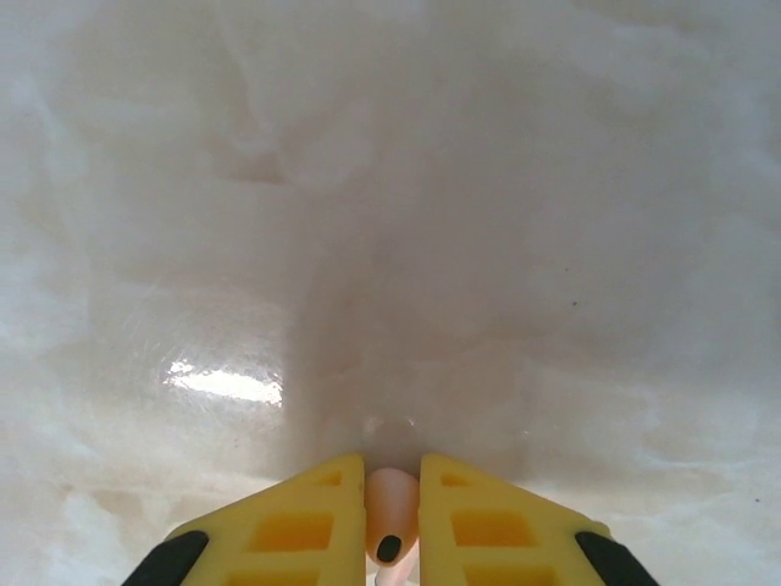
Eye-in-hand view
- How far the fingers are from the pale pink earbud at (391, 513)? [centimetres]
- around 0.8 cm
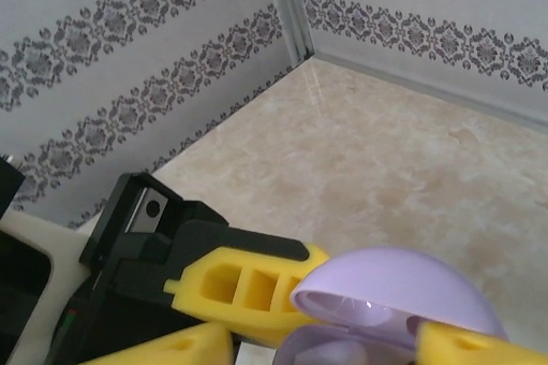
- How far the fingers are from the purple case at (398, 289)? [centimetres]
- around 2.2 cm
